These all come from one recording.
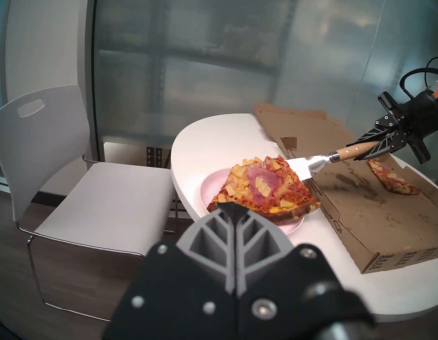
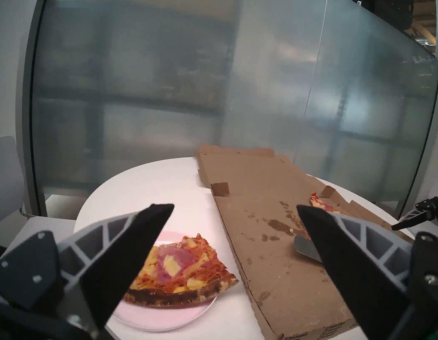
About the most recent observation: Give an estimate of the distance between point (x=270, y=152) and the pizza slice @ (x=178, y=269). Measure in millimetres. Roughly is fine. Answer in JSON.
{"value_mm": 866}
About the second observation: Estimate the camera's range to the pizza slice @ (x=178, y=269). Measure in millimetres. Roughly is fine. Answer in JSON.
{"value_mm": 298}
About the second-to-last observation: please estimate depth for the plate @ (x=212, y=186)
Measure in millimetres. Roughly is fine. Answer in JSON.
{"value_mm": 393}
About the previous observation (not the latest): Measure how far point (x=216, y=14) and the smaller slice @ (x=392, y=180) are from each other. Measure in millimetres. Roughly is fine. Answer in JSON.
{"value_mm": 924}
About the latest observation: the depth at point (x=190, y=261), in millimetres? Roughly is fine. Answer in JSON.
{"value_mm": 312}
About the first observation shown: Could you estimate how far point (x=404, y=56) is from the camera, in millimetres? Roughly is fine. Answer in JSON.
{"value_mm": 851}
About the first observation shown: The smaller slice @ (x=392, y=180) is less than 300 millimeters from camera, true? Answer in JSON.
{"value": false}
